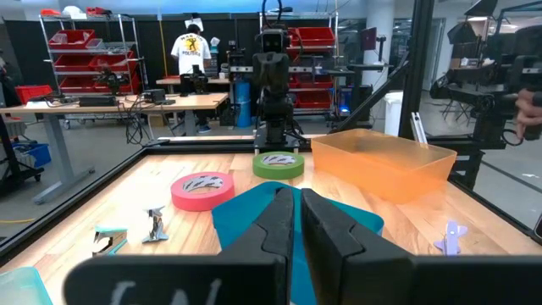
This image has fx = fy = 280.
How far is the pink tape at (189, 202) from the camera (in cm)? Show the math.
True size ≈ 11.2 cm
Edges: (171, 191), (234, 191)
Size in the image = 234 − 171 = 63 px
Depth = focal length × true size / size in the image = 280 × 11.2 / 63 = 49.8 cm
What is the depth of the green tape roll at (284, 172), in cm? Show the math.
True size ≈ 11.2 cm
Edges: (252, 165), (303, 165)
Size in the image = 303 − 252 = 51 px
Depth = focal length × true size / size in the image = 280 × 11.2 / 51 = 61.5 cm
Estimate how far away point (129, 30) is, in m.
4.149
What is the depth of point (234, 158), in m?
0.728
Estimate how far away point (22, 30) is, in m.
4.088
